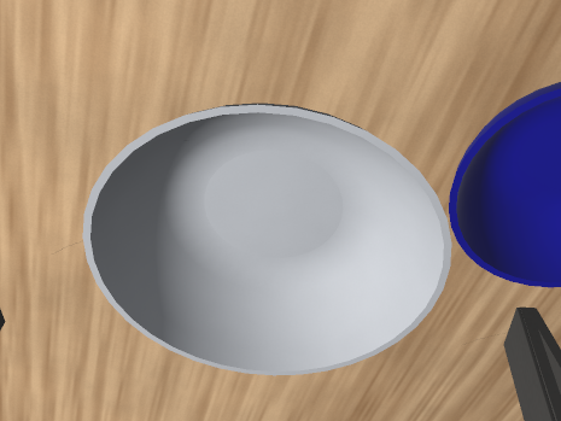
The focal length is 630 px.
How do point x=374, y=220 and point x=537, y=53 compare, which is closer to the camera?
Point x=537, y=53
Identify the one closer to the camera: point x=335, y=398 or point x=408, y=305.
Point x=408, y=305
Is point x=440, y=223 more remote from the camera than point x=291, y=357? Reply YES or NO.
NO
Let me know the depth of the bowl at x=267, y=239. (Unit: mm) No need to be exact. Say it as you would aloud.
Two hundred ninety-four millimetres
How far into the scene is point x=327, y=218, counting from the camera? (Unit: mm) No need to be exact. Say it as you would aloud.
Two hundred eighty-four millimetres
